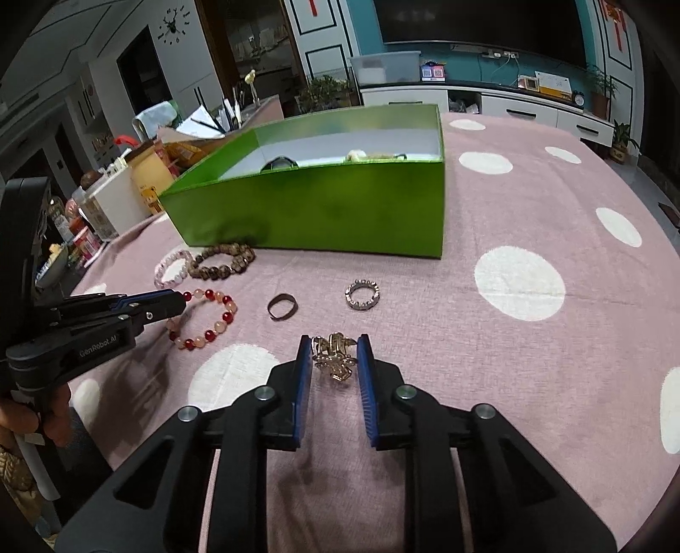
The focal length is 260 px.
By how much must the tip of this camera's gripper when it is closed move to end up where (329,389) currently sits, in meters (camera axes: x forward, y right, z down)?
(0.002, -0.005, 0.024)

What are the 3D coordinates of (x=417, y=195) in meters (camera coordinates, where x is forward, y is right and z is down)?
(0.148, 0.049, -0.049)

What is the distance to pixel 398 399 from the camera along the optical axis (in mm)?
73

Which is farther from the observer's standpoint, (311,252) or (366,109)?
(366,109)

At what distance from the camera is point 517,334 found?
12.4cm

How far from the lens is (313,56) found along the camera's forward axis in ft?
5.181

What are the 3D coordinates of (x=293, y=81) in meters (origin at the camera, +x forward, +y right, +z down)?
(3.108, -0.649, -2.935)

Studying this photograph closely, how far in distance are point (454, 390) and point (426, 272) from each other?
0.276 feet

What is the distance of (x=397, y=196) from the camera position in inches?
6.03

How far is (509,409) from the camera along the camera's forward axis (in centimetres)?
9.8

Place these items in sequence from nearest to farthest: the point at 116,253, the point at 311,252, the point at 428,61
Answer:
the point at 311,252 → the point at 116,253 → the point at 428,61

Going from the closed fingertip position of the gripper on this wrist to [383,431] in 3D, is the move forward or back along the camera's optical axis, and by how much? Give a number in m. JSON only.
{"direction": "back", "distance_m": 0.066}

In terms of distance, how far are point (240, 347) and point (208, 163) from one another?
9.82 inches

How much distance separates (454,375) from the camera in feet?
0.393

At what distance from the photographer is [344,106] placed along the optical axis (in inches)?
68.18

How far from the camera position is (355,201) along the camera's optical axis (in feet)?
0.543

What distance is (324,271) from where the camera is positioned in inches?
7.72

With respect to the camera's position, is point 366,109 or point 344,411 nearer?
point 344,411

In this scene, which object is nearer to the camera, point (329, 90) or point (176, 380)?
point (176, 380)

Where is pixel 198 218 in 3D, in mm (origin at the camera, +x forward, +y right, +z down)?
(228, -136, -57)

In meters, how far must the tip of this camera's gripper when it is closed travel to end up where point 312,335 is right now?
0.033

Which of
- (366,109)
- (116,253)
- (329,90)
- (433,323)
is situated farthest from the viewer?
(329,90)

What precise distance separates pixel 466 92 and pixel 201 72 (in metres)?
2.511

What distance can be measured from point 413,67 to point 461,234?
179.2 centimetres

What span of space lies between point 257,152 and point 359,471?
16.49 inches

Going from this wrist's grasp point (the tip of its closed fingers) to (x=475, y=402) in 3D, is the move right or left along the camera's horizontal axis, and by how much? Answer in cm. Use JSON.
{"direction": "right", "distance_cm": 6.9}

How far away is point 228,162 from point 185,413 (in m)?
0.341
